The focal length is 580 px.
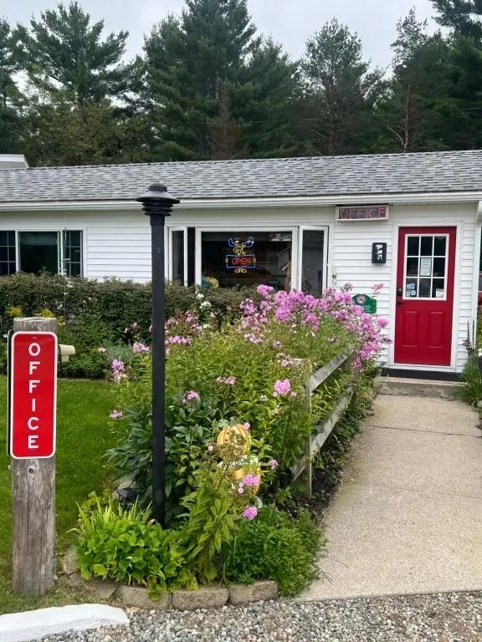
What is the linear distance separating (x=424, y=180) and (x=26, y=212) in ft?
22.5

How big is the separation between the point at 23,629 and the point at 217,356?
6.06ft

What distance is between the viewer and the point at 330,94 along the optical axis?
2736 cm

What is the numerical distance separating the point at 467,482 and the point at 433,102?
74.4 ft

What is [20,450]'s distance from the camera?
8.71ft

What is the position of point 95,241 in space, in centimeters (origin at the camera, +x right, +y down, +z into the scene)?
(-255, -140, 1016)

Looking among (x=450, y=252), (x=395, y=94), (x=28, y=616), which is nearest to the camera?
(x=28, y=616)

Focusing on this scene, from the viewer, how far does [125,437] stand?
12.4 ft

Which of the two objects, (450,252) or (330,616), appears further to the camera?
(450,252)

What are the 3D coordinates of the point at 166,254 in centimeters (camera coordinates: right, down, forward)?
(-125, -112, 976)

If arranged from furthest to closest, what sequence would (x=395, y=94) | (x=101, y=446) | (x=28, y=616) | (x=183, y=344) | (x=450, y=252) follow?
(x=395, y=94)
(x=450, y=252)
(x=101, y=446)
(x=183, y=344)
(x=28, y=616)

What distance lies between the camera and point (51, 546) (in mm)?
2729

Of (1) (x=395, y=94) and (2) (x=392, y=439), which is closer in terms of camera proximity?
(2) (x=392, y=439)

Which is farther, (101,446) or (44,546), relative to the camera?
(101,446)

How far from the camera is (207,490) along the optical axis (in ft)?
8.95

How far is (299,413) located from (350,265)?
574 centimetres

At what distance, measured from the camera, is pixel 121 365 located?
12.3 ft

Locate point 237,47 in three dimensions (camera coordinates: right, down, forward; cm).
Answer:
(-18, -1309, 2764)

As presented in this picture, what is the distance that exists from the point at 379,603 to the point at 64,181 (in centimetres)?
1059

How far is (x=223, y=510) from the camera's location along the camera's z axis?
267 cm

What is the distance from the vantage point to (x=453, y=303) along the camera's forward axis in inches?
327

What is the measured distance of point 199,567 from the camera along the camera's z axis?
2.80 metres

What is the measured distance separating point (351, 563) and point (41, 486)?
169 cm
